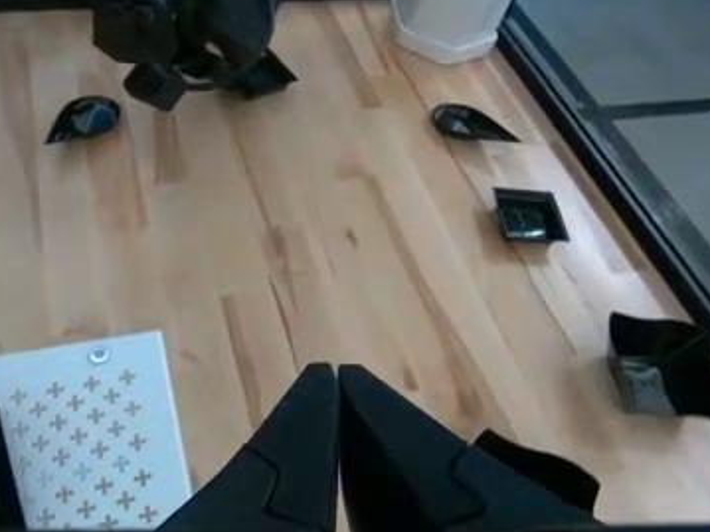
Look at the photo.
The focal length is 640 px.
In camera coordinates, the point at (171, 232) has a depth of 536 mm.
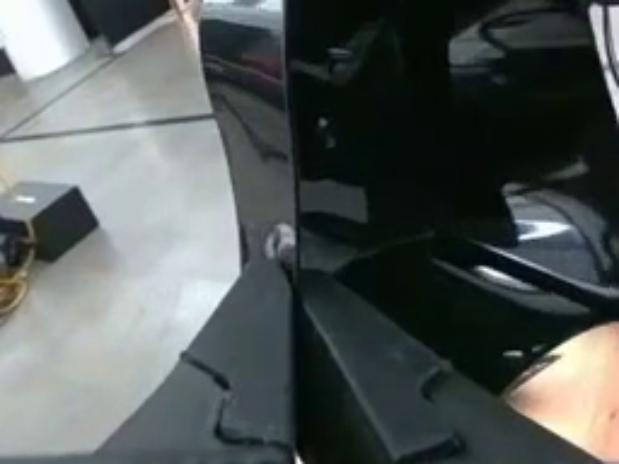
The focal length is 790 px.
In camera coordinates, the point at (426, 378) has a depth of 76 mm.
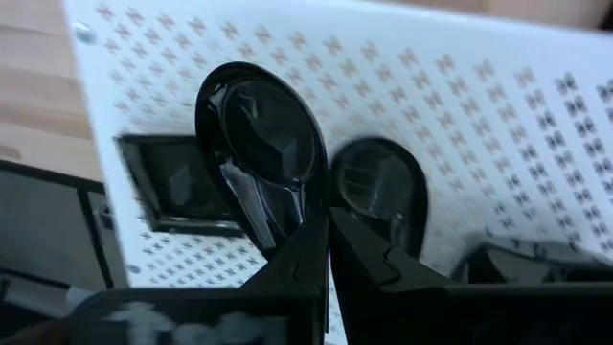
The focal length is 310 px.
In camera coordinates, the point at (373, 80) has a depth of 139 mm.
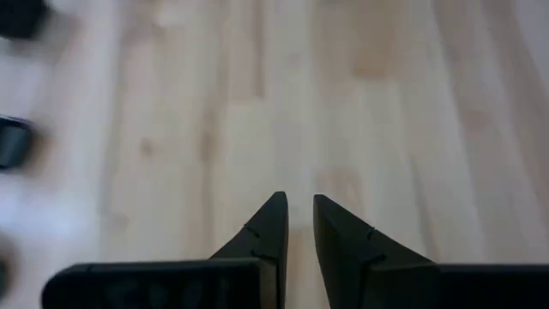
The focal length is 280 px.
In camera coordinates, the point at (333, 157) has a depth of 260 mm.
